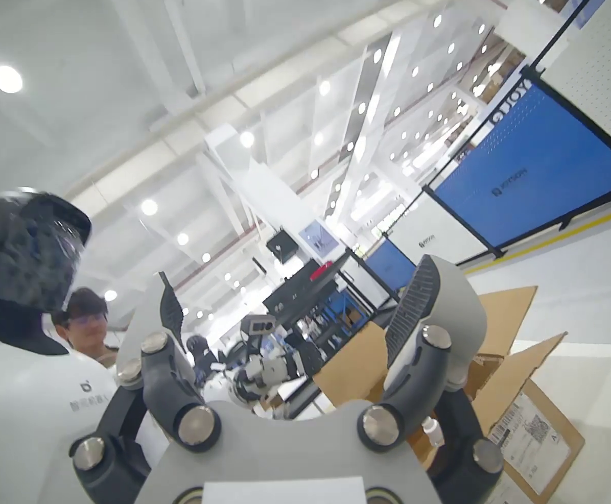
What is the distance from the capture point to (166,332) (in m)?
0.08

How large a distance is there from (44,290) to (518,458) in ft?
2.26

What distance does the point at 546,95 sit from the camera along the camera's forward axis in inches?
63.30

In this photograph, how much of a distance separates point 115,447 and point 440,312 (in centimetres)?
10.1

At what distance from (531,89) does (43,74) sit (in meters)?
4.60

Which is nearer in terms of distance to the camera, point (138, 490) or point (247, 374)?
point (138, 490)

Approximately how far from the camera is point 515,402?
0.29 metres

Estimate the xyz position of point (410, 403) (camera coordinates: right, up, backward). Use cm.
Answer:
(2.7, -3.9, -6.4)

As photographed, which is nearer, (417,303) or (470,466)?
(470,466)

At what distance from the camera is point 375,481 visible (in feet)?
0.17

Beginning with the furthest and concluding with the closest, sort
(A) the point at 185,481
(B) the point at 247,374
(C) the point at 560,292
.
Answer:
(C) the point at 560,292, (B) the point at 247,374, (A) the point at 185,481

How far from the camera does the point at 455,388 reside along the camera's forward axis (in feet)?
0.25

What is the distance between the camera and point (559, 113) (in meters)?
1.62

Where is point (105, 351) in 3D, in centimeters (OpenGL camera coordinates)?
(-90.8, -45.6, -109.2)

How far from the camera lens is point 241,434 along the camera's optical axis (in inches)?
2.24

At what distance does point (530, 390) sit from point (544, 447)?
0.07 metres

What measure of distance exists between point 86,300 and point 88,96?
311.2cm

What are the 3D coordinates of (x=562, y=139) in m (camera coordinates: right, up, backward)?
(1.980, 0.856, -1.722)

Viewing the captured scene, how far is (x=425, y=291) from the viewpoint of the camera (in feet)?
0.29

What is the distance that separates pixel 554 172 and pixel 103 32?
4616mm

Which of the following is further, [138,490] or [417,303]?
[417,303]

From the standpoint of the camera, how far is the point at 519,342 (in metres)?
0.55

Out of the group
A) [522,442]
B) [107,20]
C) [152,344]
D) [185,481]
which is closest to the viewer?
[185,481]
